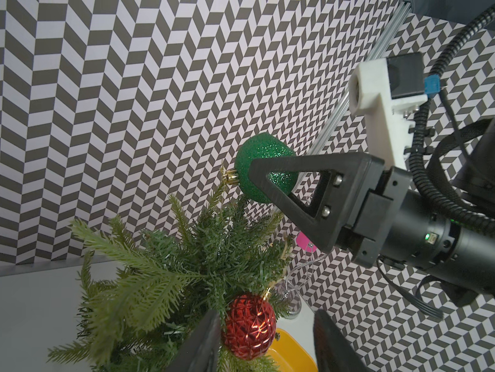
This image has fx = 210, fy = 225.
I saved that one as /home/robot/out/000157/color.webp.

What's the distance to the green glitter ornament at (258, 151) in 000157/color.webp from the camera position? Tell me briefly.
It's roughly 0.167m from the lens.
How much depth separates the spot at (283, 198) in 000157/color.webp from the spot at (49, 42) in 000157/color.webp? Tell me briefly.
About 0.146m.
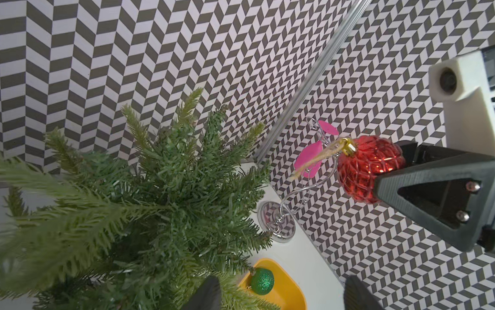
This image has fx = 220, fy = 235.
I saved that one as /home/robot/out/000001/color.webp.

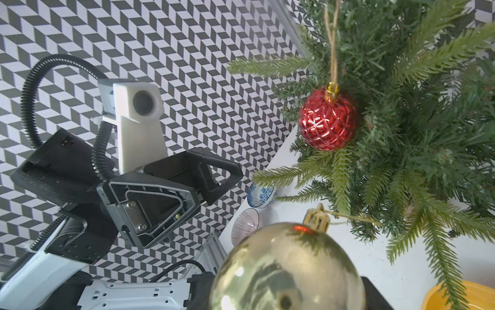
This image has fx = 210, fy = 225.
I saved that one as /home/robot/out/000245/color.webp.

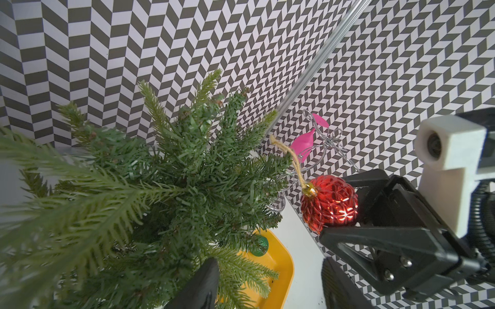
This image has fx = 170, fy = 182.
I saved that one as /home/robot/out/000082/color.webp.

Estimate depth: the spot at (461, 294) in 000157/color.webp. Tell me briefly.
0.151m.
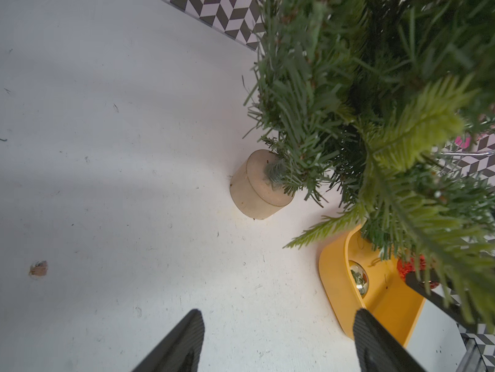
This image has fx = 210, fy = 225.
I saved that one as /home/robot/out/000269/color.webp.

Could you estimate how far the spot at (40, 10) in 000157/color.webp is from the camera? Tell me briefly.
0.277m.
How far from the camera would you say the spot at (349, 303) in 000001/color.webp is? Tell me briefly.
The camera is 0.077m from the spot at (349, 303) in 000001/color.webp.
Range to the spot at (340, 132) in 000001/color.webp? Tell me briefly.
Around 0.724m.
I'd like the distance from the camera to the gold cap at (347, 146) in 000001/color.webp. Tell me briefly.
The camera is 0.170m from the gold cap at (347, 146) in 000001/color.webp.
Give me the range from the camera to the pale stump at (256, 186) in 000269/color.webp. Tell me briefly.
I'd estimate 0.258m.
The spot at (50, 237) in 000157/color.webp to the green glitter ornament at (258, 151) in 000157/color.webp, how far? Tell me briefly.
0.508m or so.
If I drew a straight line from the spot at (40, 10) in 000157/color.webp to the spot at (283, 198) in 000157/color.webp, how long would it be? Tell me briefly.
My estimate is 0.373m.
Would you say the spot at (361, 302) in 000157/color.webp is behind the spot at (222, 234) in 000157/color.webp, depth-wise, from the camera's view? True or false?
true
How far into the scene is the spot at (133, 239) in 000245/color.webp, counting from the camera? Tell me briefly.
Somewhere near 0.194m.
